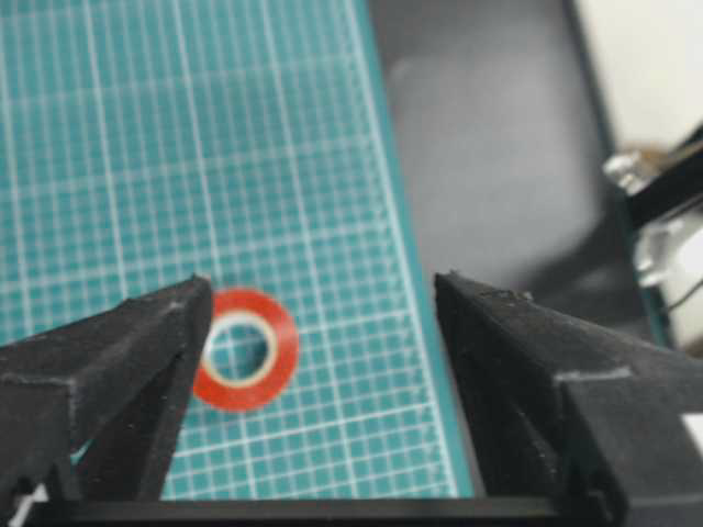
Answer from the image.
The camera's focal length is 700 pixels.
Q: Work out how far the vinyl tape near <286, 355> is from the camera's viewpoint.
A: 34.6 cm
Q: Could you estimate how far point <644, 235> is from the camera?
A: 39.4 cm
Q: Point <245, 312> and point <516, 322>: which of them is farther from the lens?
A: point <245, 312>
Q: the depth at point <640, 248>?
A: 39.6 cm
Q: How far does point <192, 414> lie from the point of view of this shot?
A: 35.7 cm
